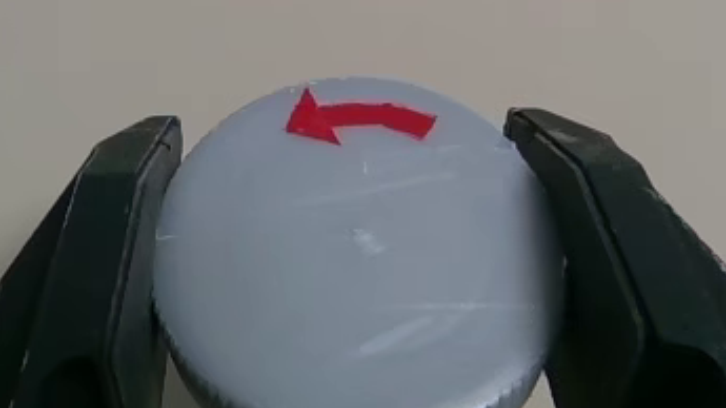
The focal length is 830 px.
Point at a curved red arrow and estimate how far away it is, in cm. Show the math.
Location: (314, 120)
Edges: (293, 111), (426, 134)
Size in the image = √((426 - 293)² + (134 - 111)²) = 135 px
Actual size ≈ 1.9 cm
Depth = focal length × actual size / size in the image = 830 × 1.9 / 135 = 11.7 cm
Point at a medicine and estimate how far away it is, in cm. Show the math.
Location: (360, 274)
Edges: (154, 275), (560, 275)
Size in the image = 560 - 154 = 406 px
Actual size ≈ 5.0 cm
Depth = focal length × actual size / size in the image = 830 × 5.0 / 406 = 10.2 cm
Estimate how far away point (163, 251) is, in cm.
10.4
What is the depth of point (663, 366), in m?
0.081
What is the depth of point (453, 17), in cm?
18.3
